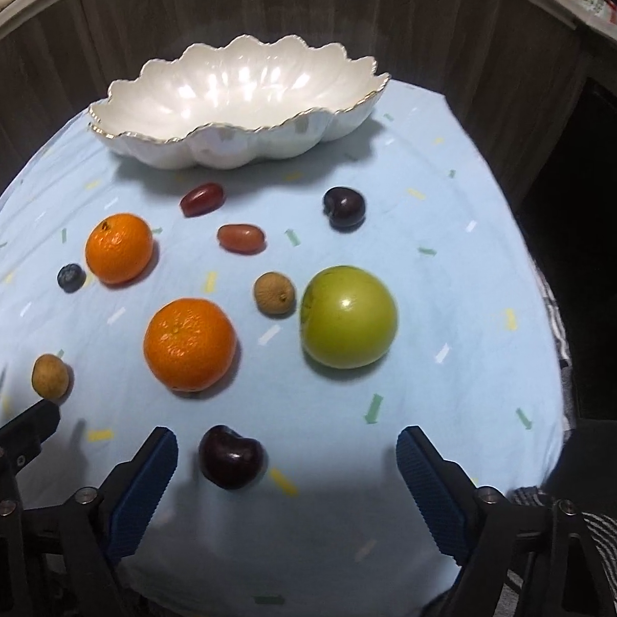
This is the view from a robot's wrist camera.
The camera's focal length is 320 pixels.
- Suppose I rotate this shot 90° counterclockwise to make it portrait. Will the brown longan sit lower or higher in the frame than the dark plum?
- lower
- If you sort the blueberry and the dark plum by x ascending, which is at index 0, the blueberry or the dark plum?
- the blueberry
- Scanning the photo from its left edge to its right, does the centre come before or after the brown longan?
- after
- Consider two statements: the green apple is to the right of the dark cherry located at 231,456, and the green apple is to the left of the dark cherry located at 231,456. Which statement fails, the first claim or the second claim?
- the second claim
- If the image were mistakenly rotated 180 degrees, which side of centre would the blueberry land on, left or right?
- right
